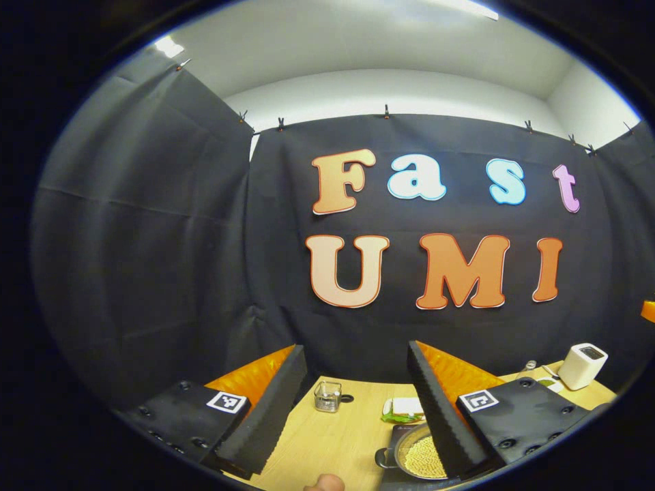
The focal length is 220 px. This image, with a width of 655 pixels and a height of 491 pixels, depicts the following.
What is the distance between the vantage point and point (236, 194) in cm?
91.4

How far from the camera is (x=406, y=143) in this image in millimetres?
859

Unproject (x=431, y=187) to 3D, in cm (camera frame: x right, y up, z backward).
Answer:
(42.1, 27.6, -79.4)

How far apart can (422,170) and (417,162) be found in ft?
0.16

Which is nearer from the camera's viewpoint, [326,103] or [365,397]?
[365,397]

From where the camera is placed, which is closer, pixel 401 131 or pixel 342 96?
pixel 401 131

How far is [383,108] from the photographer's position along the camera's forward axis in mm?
992

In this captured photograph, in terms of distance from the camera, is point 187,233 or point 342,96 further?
point 342,96

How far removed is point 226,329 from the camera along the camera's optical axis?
2.407 ft

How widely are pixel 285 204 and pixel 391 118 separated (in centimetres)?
73.4

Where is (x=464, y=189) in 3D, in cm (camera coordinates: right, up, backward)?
(55.8, 26.6, -74.2)

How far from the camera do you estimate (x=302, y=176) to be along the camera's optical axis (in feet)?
3.29

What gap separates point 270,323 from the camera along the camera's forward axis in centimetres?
91.7

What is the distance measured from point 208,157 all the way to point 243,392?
0.90 meters

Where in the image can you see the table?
[324, 442]

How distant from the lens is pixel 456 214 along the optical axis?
0.74 m

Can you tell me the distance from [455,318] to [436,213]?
47.7cm

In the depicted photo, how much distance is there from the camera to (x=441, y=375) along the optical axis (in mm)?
82
